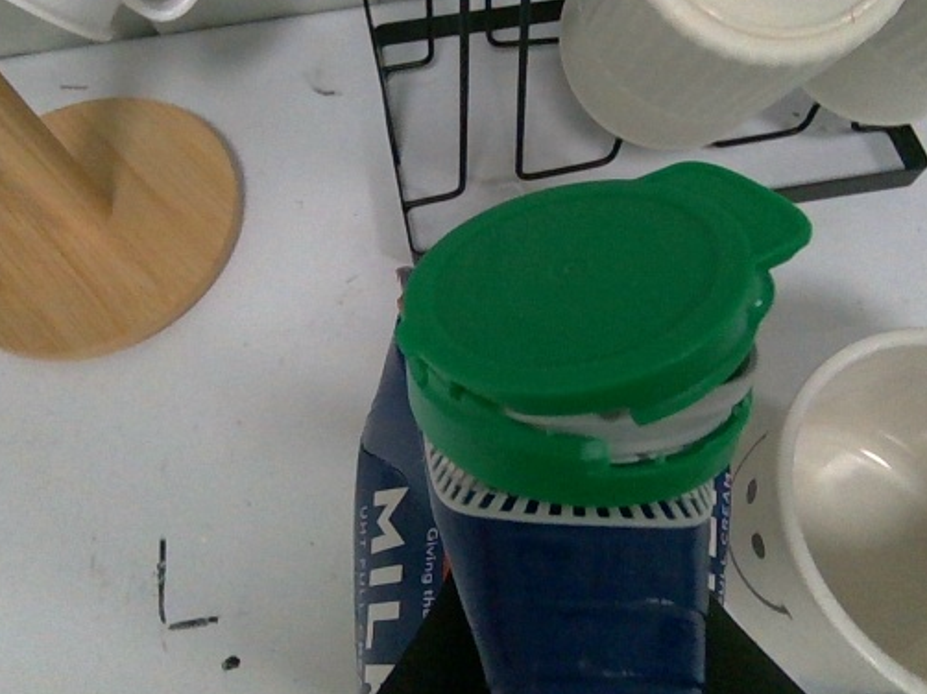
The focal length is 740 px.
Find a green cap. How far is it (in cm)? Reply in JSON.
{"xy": [591, 296], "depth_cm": 6.5}
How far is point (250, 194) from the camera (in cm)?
32.4
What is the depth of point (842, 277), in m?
0.300
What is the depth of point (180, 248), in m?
0.298
